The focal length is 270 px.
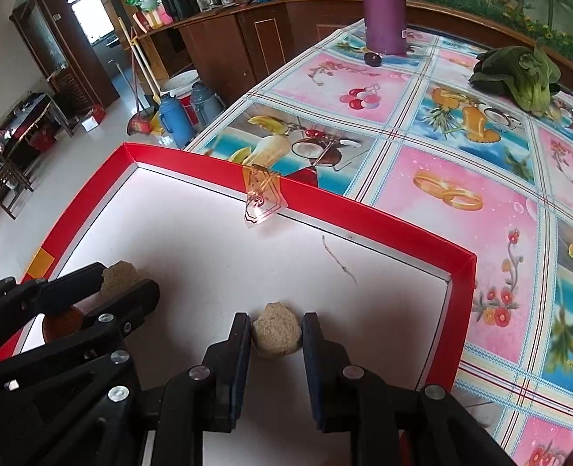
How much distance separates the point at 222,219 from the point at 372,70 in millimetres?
262

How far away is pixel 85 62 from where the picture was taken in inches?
80.90

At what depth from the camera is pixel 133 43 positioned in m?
1.270

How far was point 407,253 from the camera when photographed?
0.432 feet

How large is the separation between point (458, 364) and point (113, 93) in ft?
12.486

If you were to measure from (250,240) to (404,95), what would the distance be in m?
0.220

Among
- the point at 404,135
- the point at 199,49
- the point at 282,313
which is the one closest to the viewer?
the point at 282,313

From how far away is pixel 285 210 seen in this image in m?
0.159

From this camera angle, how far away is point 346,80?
266mm

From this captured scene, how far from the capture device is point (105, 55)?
2578 millimetres

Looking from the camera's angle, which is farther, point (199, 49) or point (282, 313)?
point (199, 49)

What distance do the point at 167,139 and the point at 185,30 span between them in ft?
2.515

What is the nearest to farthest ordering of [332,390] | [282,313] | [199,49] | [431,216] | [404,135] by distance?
[332,390], [282,313], [431,216], [404,135], [199,49]

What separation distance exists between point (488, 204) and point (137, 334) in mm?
242

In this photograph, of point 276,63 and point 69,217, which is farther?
point 276,63

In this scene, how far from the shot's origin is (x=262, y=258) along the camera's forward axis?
15.0 centimetres

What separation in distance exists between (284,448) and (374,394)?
0.210 ft

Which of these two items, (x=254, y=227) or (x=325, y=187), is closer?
(x=254, y=227)

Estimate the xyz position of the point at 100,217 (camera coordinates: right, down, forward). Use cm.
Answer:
(-15.3, -1.5, 18.6)

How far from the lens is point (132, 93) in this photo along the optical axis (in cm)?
255.0

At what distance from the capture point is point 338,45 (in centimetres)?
31.9

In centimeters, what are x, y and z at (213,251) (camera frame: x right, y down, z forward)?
(-4.3, 1.1, 15.6)

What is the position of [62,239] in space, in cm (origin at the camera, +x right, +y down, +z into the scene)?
(-17.6, 0.2, 16.2)
